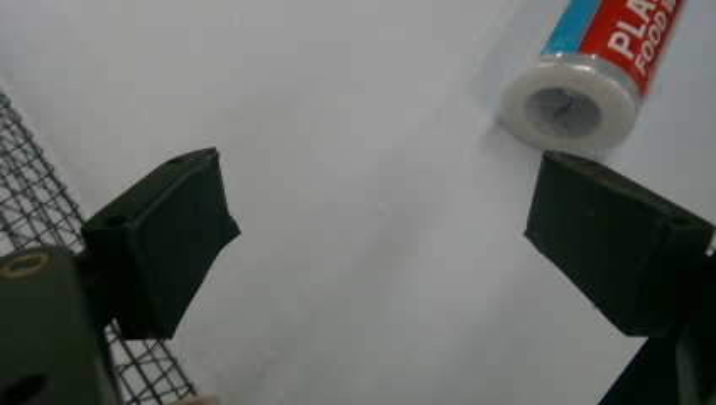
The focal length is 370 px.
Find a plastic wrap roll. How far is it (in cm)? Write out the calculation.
Pixel: (593, 95)
Endpoints: (538, 44), (647, 89)
Span in pixels = sqrt((647 - 538)**2 + (89 - 44)**2) = 118 px
Physical span ~ 5.1 cm
Distance = focal length * physical span / span in pixels = 370 * 5.1 / 118 = 16.0 cm
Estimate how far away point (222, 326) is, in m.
0.163
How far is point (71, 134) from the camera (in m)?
0.193
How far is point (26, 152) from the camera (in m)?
0.186
